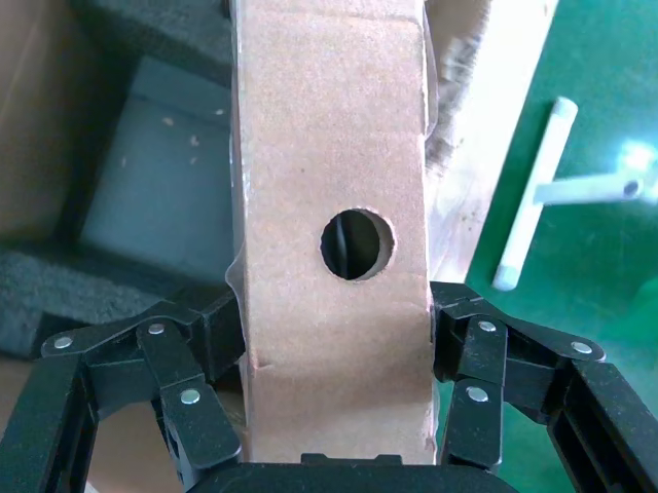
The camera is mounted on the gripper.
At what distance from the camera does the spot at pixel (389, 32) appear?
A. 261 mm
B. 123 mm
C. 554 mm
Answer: B
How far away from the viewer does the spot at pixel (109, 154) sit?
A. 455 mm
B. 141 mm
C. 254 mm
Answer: A
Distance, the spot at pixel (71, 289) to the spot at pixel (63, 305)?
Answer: 16 mm
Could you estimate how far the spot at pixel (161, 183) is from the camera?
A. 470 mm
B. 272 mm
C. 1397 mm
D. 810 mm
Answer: A
